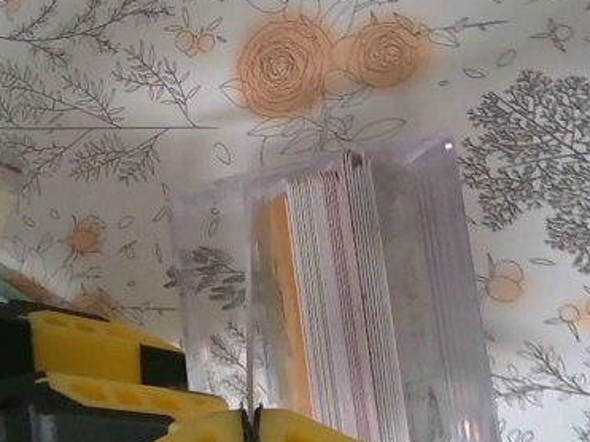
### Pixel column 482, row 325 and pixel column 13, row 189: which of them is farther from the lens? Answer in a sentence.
In terms of distance to the camera, between pixel column 482, row 325 and pixel column 13, row 189 the larger belongs to pixel column 482, row 325.

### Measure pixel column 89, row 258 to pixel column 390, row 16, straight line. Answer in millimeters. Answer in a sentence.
The straight-line distance between pixel column 89, row 258 and pixel column 390, row 16 is 167 mm.

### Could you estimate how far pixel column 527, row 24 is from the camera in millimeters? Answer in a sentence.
Pixel column 527, row 24 is at a depth of 231 mm.

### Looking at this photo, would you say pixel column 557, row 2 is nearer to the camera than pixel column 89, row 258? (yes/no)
Yes.

